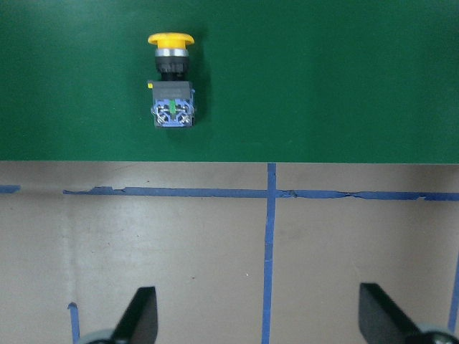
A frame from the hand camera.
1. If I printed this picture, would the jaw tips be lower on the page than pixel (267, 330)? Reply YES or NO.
NO
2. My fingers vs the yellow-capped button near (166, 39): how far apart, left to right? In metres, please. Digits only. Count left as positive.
+0.067
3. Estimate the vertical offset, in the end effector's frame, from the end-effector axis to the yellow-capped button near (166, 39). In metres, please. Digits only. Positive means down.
-0.157
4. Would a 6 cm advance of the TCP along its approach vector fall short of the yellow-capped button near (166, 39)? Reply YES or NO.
YES
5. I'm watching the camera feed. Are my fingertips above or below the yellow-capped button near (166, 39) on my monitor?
below
